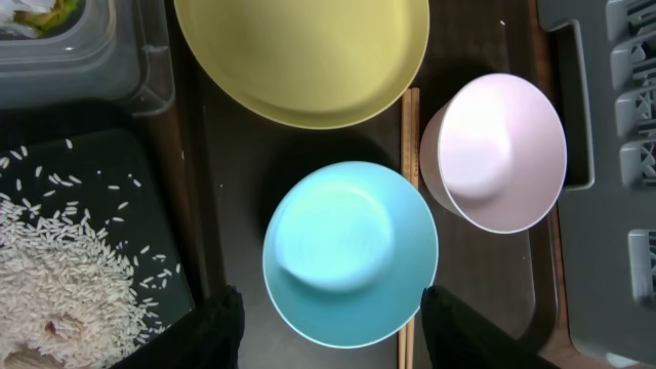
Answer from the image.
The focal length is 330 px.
distance, fingertips to the light-blue bowl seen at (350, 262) ... 16.6 cm
